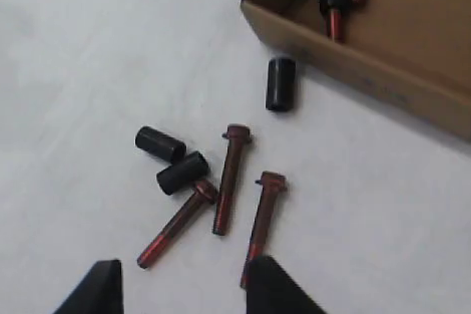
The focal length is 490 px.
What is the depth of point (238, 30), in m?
0.361
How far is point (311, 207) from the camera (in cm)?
30.5
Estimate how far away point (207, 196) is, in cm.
31.8
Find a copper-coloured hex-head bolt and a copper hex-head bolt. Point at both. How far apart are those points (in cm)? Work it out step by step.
Copper-coloured hex-head bolt: at (205, 194), depth ≈ 31.8 cm
Copper hex-head bolt: at (275, 183), depth ≈ 30.3 cm
Gap in the image plane ≈ 4.3 cm
Depth gap = 31.8 - 30.3 = 1.5 cm
Straight-line distance = √(gap in the image plane² + depth gap²) = √(4.3² + 1.5²) = 4.6 cm
